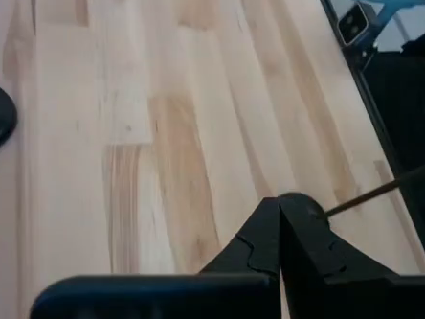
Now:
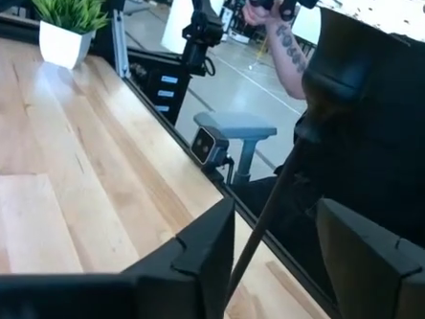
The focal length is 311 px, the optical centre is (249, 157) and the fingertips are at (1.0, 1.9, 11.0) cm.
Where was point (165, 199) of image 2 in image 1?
[304, 78]
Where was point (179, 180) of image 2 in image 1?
[319, 58]
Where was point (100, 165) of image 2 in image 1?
[256, 28]
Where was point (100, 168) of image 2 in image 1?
[255, 31]
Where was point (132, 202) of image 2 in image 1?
[278, 74]
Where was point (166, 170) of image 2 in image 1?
[309, 45]
